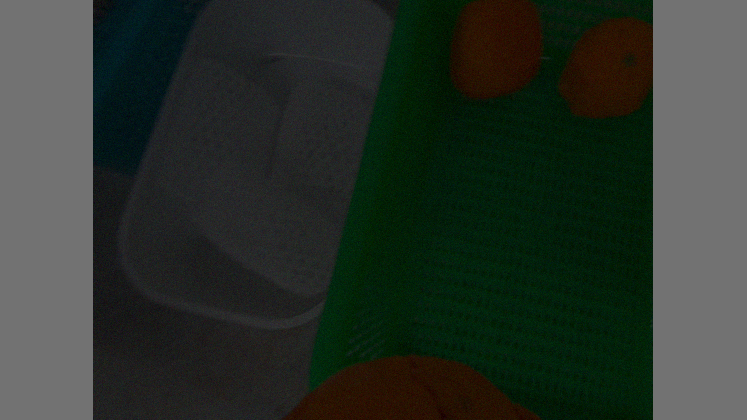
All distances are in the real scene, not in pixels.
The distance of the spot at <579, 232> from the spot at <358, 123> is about 0.20 m.
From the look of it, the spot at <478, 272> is 0.31 m from the camera.
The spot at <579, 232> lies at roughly 0.31 m from the camera.
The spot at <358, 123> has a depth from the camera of 0.32 m.
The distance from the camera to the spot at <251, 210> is 0.30 m.
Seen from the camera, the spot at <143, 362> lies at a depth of 0.32 m.
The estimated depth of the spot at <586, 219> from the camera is 0.31 m.
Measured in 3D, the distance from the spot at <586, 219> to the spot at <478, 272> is 0.10 m.
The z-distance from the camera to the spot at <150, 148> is 0.30 m.
